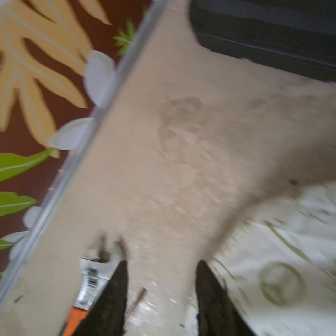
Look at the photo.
**Sideways, where's the wrench at 98,261 compared to the fingertips?**
left 8 cm

**Sideways and up-down adjustment to point the claw at the black case at 316,43?**
right 13 cm; up 10 cm

**If the hand keeps moving straight where it points, how far until the fingertips are level with the black case at 316,43?**
13 cm

**Determine the axial distance between the fingertips and the wrench at 98,261.**
10 cm

